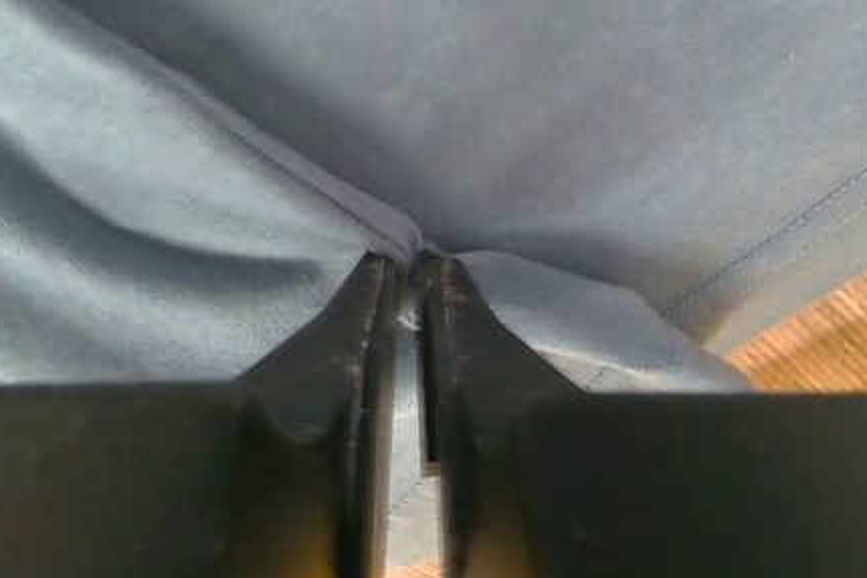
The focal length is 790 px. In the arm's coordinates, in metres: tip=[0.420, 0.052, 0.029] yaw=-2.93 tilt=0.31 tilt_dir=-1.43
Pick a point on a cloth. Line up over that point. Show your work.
Cloth: pixel (655, 5)
Going straight down, the gripper lands at: (412, 249)
Error right in the picture ≈ 0.042 m
Error up in the picture ≈ 0.048 m
Picture right, in the arm's axes = (cos(yaw), sin(yaw)) = (cos(-2.93), sin(-2.93)) = (-0.978, -0.210)
Picture up, in the arm's axes = (-sin(yaw), cos(yaw)) = (0.210, -0.978)
Move = error right · picture right + error up · picture up = 0.042 · (-0.978, -0.210) + 0.048 · (0.210, -0.978) = (-0.031, -0.056) m
Target = tip + move = (0.420, 0.052) + (-0.031, -0.056) = (0.389, -0.004) m
Length of the move = √((-0.031)² + (-0.056)²) = 0.064 m
Already lined up (within 0.02 m)? 0.064 ≥ 0.02, so no
